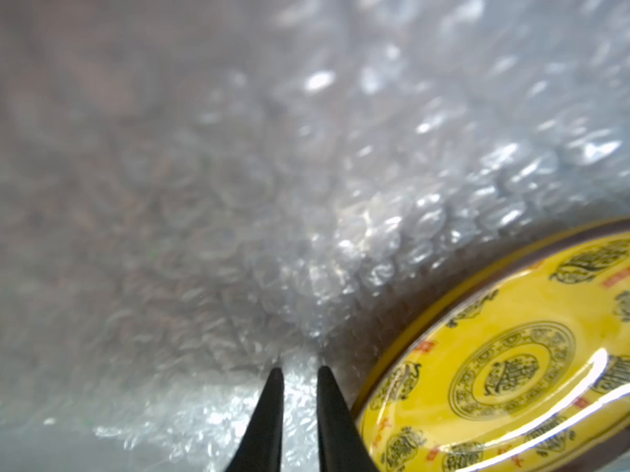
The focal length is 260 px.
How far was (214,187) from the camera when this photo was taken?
6.7 cm

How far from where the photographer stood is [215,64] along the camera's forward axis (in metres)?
0.056

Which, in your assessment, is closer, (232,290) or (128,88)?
(128,88)

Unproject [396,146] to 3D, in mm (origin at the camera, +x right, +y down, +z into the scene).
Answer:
(21, -23, 72)

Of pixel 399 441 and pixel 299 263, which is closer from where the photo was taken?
pixel 299 263

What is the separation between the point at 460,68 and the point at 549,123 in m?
0.034

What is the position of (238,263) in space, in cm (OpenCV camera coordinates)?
(-2.3, 0.8, 7.7)

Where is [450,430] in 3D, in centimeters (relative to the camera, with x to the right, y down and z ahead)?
(6.0, 8.2, 12.3)

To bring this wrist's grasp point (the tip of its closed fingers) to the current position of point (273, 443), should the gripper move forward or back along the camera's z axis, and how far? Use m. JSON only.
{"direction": "back", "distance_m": 0.031}

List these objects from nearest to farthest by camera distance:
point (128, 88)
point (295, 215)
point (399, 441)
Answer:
point (128, 88), point (295, 215), point (399, 441)

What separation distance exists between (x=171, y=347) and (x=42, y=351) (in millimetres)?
36

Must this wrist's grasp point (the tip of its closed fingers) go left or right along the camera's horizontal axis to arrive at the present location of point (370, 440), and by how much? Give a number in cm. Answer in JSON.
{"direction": "right", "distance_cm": 1.8}

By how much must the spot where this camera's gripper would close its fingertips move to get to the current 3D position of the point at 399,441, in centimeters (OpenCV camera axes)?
(4.0, 3.3, 2.0)

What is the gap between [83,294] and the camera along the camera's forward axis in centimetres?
7.1

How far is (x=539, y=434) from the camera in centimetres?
13.3

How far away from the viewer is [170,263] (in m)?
0.073

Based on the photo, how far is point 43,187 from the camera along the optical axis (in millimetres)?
59

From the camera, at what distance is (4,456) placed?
0.090m

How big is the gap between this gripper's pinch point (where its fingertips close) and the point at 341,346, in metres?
0.018

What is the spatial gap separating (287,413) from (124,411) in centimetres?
6.0

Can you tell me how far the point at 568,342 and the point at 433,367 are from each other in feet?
0.187

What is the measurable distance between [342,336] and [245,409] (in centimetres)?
4.8

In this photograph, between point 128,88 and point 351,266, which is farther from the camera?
point 351,266

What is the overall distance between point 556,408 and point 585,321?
49 mm

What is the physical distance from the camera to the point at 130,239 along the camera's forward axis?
0.222ft

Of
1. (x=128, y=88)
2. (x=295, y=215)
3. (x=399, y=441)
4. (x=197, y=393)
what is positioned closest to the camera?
(x=128, y=88)

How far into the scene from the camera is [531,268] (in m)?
0.088
